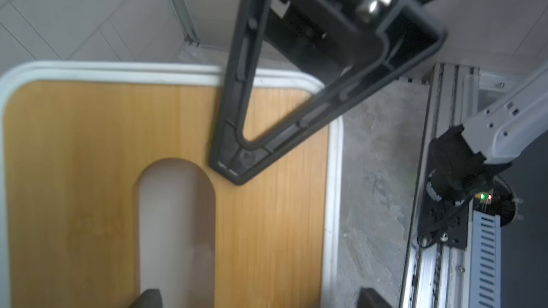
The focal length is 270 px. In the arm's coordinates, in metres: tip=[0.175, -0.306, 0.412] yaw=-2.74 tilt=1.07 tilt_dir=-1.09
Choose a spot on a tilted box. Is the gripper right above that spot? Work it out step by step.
Tilted box: at (74, 183)
Spot straight below the gripper: (264, 299)
Offset right in the picture ≈ -0.064 m
Offset up in the picture ≈ 0.033 m
Picture right, in the arm's axes = (cos(yaw), sin(yaw)) = (cos(-2.74), sin(-2.74)) = (-0.920, -0.391)
Picture up, in the arm's axes = (-sin(yaw), cos(yaw)) = (0.391, -0.920)
Move = offset right · picture right + offset up · picture up = -0.064 · (-0.920, -0.391) + 0.033 · (0.391, -0.920) = (0.072, -0.005) m
Goal = tip + move = (0.175, -0.306) + (0.072, -0.005) = (0.247, -0.311) m
Length of the move = √(0.072² + (-0.005)²) = 0.072 m
Lined up (within 0.02 m)? 0.072 ≥ 0.02, so no
